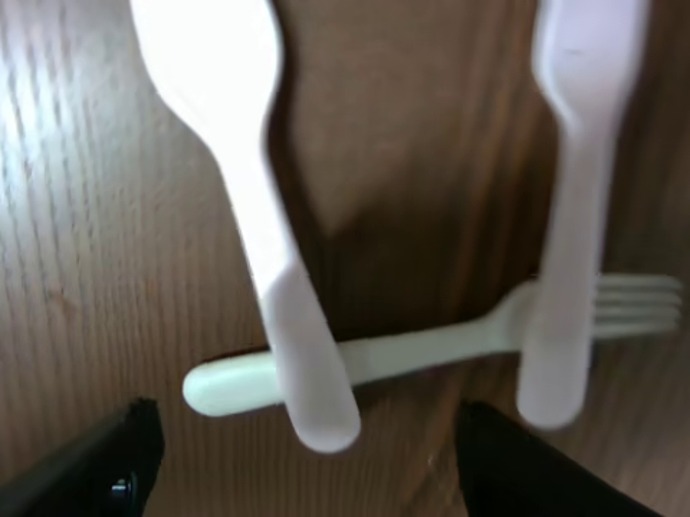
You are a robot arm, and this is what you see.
- point (42, 198)/point (564, 319) farther from lens: Point (564, 319)
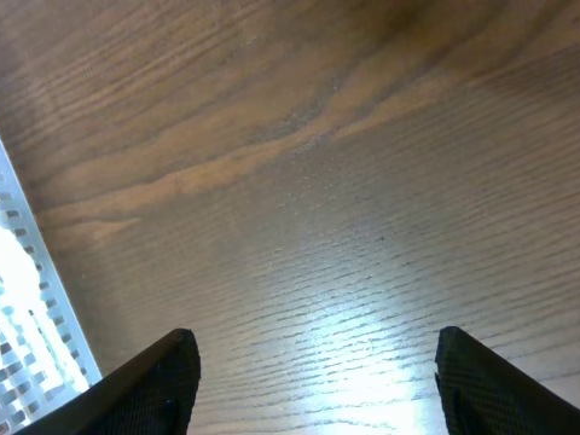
- point (307, 58)/point (199, 295) farther from lens: Point (199, 295)
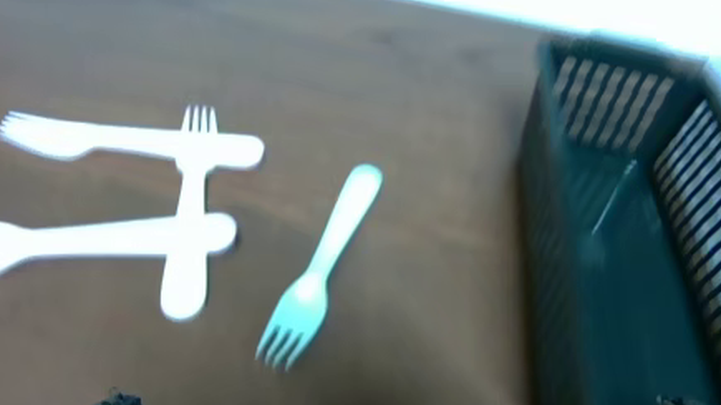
- point (534, 135)/point (710, 306) farther from lens: Point (534, 135)
